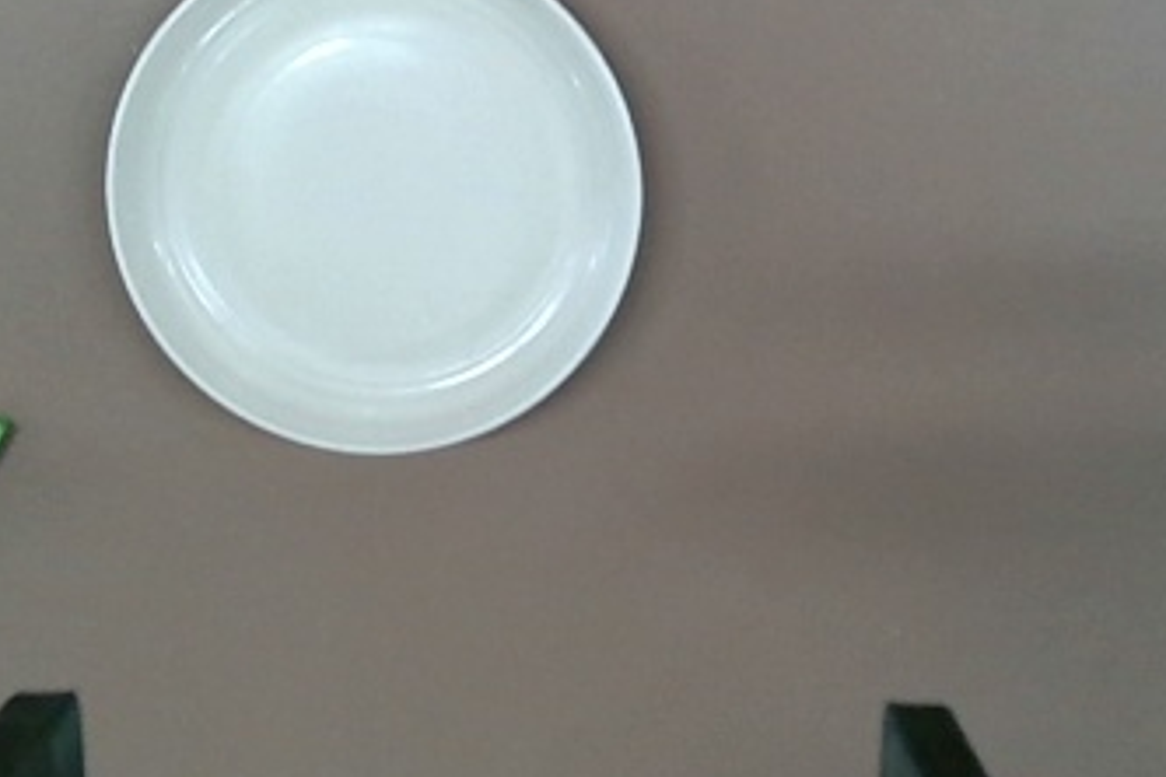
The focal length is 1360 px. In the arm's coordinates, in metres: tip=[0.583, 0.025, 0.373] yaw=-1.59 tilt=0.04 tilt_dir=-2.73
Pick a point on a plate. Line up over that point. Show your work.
Plate: pixel (376, 180)
Where the gripper would land: (529, 247)
Offset right in the picture: about -0.060 m
Offset up in the picture: about 0.028 m
Picture right, in the arm's axes = (cos(yaw), sin(yaw)) = (cos(-1.59), sin(-1.59)) = (-0.019, -1.000)
Picture up, in the arm's axes = (-sin(yaw), cos(yaw)) = (1.000, -0.019)
Move = offset right * picture right + offset up * picture up = -0.060 * (-0.019, -1.000) + 0.028 * (1.000, -0.019) = (0.029, 0.059) m
Goal = tip + move = (0.583, 0.025) + (0.029, 0.059) = (0.612, 0.084) m
Distance to move = sqrt(0.029^2 + 0.059^2) = 0.066 m
Lined up before moving (within 0.02 m)? 0.066 >= 0.02, so no
